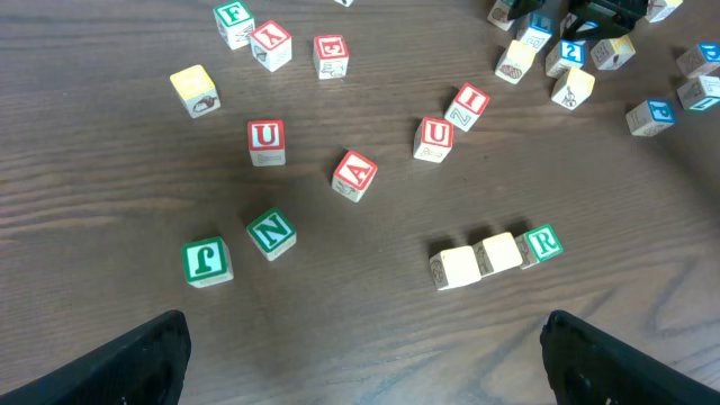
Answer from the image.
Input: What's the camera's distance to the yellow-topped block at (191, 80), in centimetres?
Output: Roughly 32.4 centimetres.
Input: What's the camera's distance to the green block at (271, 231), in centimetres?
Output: Roughly 28.9 centimetres.
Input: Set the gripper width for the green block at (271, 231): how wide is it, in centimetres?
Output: About 3.0 centimetres, judging by the image.
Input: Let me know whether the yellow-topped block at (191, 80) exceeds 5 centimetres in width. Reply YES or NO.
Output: NO
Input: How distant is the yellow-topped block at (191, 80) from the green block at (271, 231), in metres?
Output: Roughly 0.158 metres.
